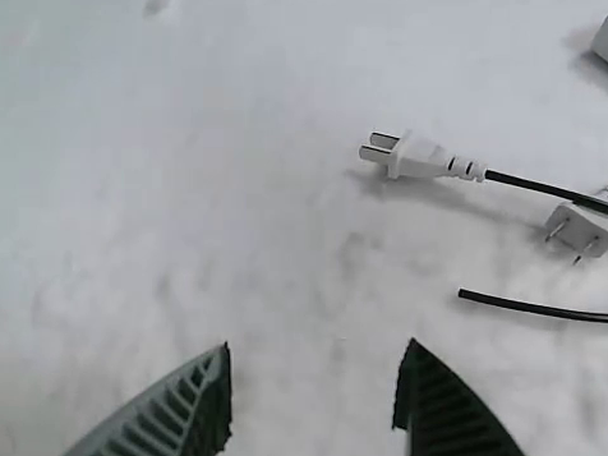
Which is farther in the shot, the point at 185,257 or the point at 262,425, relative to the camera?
the point at 185,257

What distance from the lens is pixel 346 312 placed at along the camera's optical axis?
21.9 cm

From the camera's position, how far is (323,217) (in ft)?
0.81

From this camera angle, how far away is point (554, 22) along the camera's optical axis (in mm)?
316

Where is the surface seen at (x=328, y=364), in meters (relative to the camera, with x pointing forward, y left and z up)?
(0.207, -0.009, -0.049)

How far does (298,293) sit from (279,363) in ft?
0.10

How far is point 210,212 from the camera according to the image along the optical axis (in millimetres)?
248

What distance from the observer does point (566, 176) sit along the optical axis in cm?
25.6

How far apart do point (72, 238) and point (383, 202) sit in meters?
0.13

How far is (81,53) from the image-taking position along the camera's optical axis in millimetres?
312

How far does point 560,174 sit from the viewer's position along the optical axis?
256 millimetres

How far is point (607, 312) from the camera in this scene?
0.22 metres

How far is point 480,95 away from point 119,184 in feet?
0.58

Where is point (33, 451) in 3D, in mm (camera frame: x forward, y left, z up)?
(190, 92, -76)

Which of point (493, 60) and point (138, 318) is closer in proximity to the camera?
point (138, 318)

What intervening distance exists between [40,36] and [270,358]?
236 millimetres

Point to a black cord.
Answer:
(585, 201)

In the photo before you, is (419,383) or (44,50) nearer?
(419,383)
